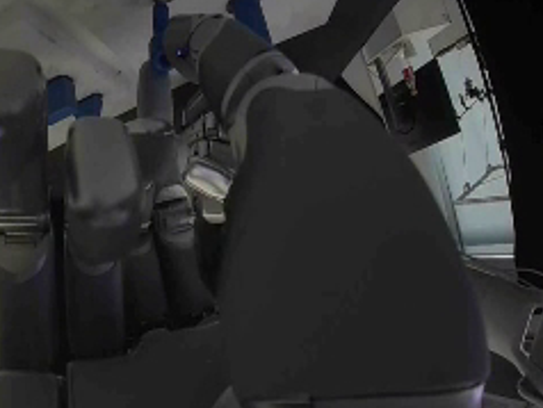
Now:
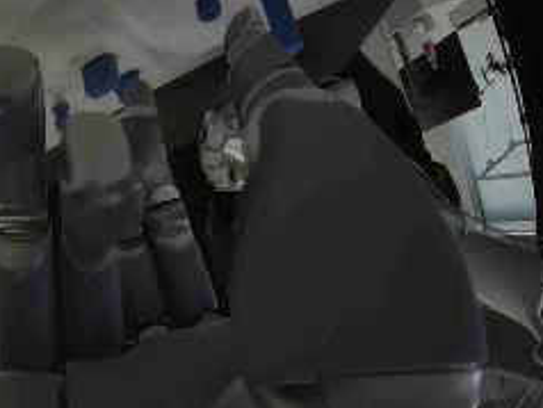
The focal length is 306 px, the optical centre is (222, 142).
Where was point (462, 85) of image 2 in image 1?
[440, 112]
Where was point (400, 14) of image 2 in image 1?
[382, 41]
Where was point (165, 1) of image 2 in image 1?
[126, 18]
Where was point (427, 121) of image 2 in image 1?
[406, 147]
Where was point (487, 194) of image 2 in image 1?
[464, 218]
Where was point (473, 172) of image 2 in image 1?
[450, 196]
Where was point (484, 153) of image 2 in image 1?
[462, 178]
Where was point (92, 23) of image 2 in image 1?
[43, 41]
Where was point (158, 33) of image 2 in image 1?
[121, 54]
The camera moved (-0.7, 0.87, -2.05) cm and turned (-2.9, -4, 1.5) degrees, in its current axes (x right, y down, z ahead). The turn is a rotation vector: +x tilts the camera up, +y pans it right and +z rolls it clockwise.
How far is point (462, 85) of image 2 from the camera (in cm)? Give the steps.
In image 1: (440, 112)
Lens distortion: too large to triangulate
Depth by eye ≈ 127.7 cm
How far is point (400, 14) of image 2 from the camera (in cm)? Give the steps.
In image 1: (382, 41)
Lens distortion: too large to triangulate
Depth by eye ≈ 131.3 cm
